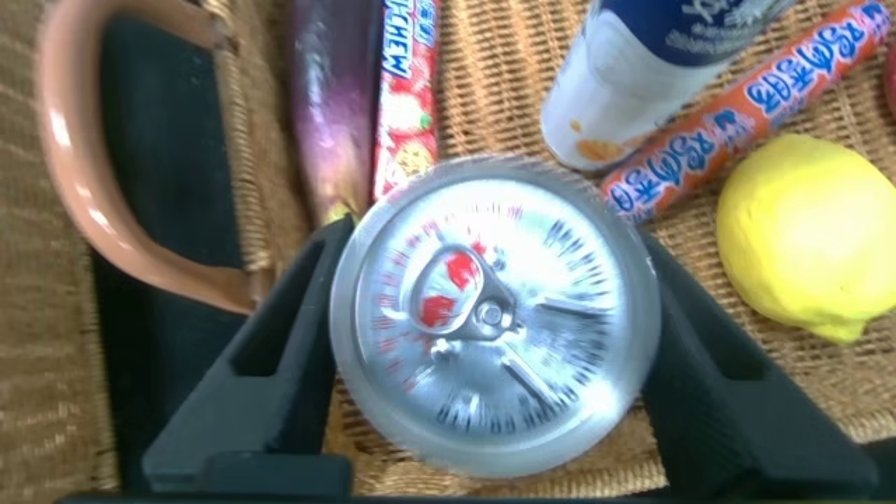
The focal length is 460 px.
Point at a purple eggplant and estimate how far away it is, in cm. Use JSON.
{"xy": [329, 105], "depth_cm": 21.3}
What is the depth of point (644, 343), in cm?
8.3
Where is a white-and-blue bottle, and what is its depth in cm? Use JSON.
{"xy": [658, 72], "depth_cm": 13.9}
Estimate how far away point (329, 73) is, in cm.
21.5
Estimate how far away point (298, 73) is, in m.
0.216
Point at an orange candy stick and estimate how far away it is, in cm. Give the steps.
Pixel: (742, 112)
Edge pixels: (733, 84), (767, 130)
Size in the image = √((767 - 733)² + (130 - 84)²) = 57 px
Physical size ≈ 2.7 cm
Depth = focal length · physical size / size in the image = 460 · 2.7 / 57 = 21.8 cm
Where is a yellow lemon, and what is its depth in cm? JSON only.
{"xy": [814, 231], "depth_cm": 17.8}
